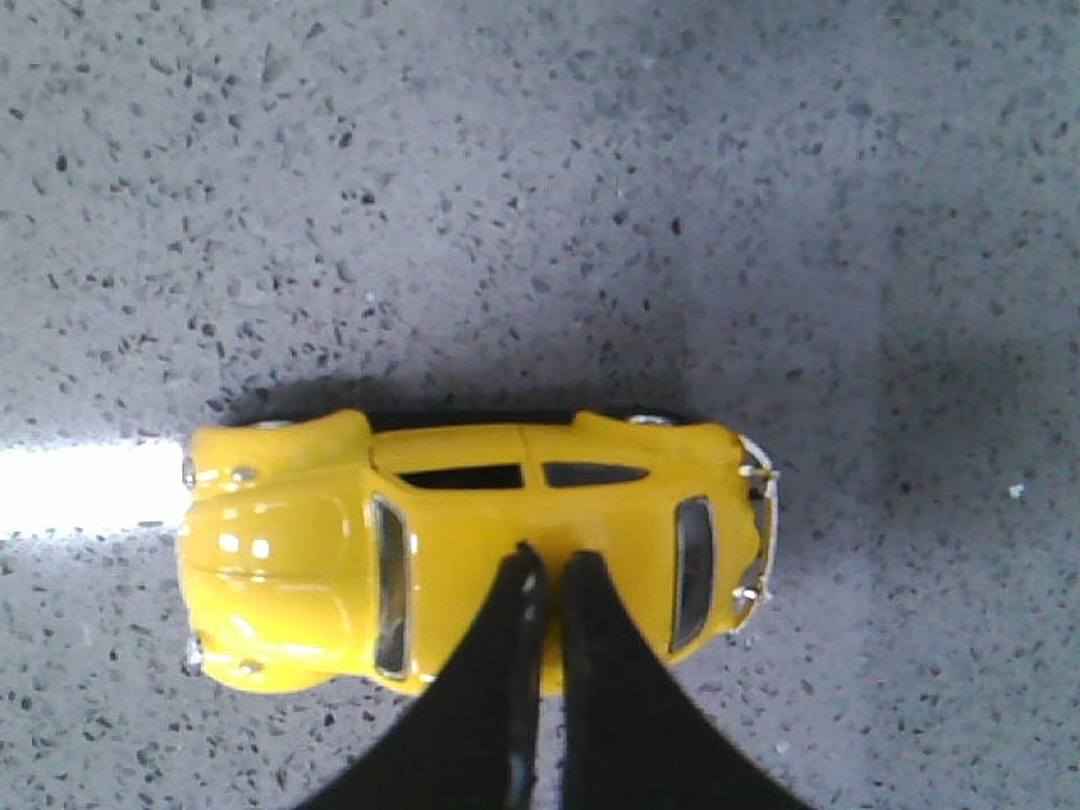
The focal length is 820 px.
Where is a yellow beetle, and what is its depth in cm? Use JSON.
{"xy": [346, 535], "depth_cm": 12.7}
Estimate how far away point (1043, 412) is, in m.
0.182
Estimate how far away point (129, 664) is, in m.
0.158
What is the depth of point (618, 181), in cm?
16.0
